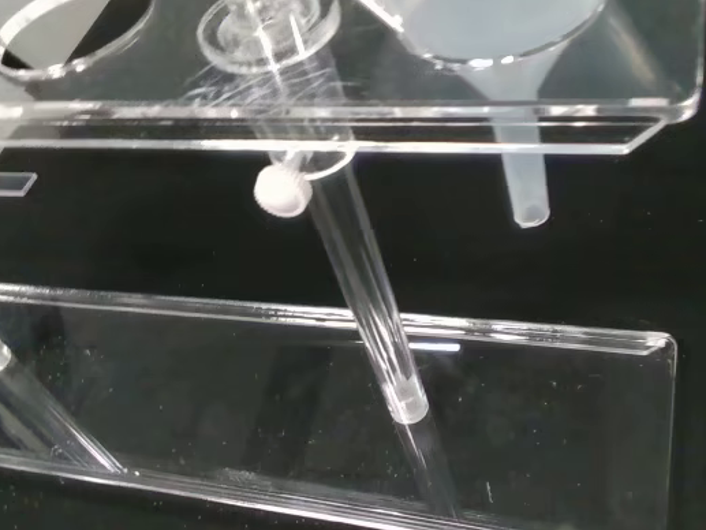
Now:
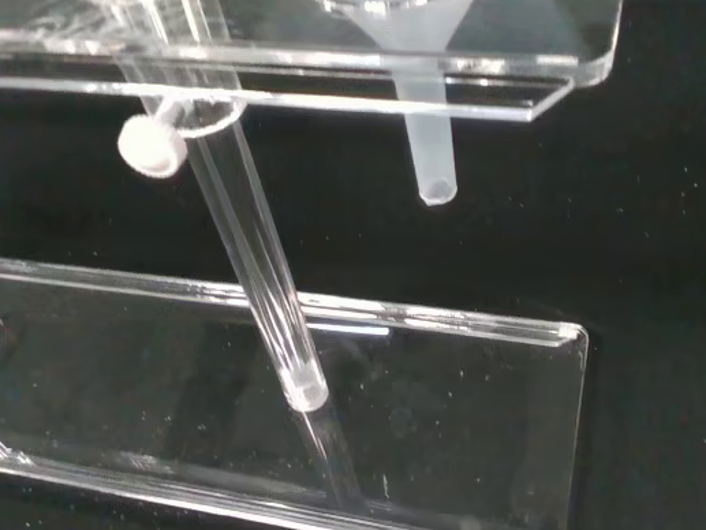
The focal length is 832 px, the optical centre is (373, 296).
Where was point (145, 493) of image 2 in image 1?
[264, 503]
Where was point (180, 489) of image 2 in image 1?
[296, 499]
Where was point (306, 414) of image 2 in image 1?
[408, 426]
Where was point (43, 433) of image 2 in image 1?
[168, 451]
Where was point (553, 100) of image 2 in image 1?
[647, 135]
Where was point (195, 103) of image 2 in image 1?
[314, 153]
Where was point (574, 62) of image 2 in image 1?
[665, 102]
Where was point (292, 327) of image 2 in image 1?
[396, 345]
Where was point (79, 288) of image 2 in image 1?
[191, 318]
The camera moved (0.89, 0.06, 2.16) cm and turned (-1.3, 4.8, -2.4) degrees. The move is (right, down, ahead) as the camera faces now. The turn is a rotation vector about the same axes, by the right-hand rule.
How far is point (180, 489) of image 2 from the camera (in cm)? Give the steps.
Same point in image 1: (296, 499)
Lens distortion: small
Without the rotation = (296, 499) rotated by (1.3, -4.8, 2.4) degrees = (217, 476)
Disparity in x = 217 - 180 = 37 px
Pixels from centre = 217 - 373 = -156 px
Depth = (focal length * move right - pixels from centre * move ahead) / disparity = (832 * 0.89 - (-156) * 2.16) / 37 = (740.48 - (-336.96)) / 37 = 1077.44 / 37 = 29.1 cm
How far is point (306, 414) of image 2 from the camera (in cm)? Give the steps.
Same point in image 1: (408, 426)
Lens distortion: small
Without the rotation = (408, 426) rotated by (1.3, -4.8, 2.4) degrees = (333, 407)
Disparity in x = 333 - 306 = 27 px
Pixels from centre = 333 - 373 = -40 px
Depth = (focal length * move right - pixels from centre * move ahead) / disparity = (832 * 0.89 - (-40) * 2.16) / 27 = (740.48 - (-86.4)) / 27 = 826.88 / 27 = 30.6 cm
